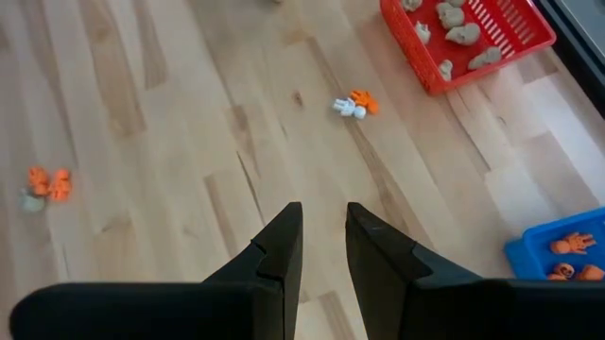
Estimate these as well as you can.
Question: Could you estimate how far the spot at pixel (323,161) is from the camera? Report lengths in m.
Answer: It's 0.324 m away.

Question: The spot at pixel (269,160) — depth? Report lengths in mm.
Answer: 330 mm, roughly.

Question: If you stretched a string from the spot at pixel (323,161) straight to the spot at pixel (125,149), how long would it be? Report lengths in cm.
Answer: Just about 22.4 cm.

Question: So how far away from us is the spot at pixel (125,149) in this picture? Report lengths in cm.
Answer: I'd estimate 34.7 cm.

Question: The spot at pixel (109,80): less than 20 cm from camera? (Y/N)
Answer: N

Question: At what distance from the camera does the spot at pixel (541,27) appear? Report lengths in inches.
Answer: Close to 11.0 in.

